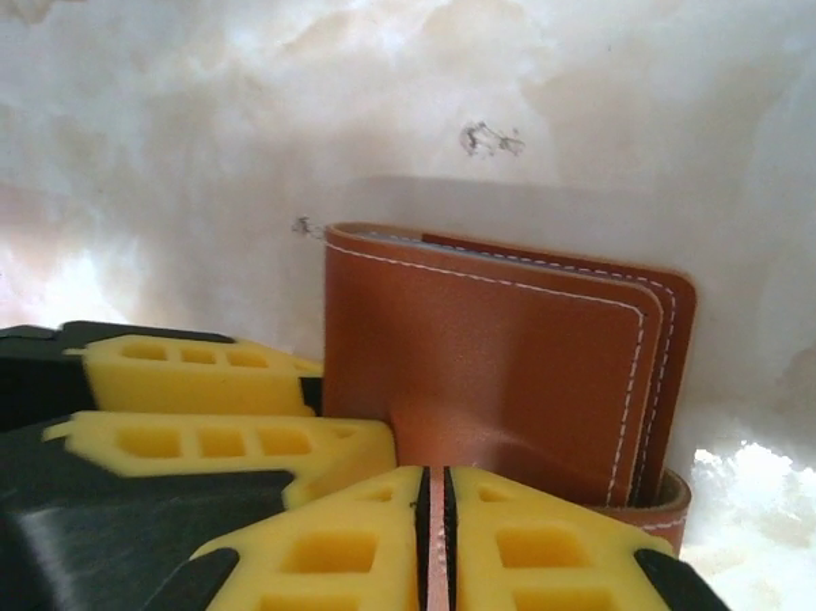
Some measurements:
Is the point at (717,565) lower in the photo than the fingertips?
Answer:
Yep.
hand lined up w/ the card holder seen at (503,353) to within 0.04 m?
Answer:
Yep.
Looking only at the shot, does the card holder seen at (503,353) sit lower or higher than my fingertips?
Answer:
Higher.
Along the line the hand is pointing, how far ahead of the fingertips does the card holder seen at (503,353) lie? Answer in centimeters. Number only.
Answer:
1.7
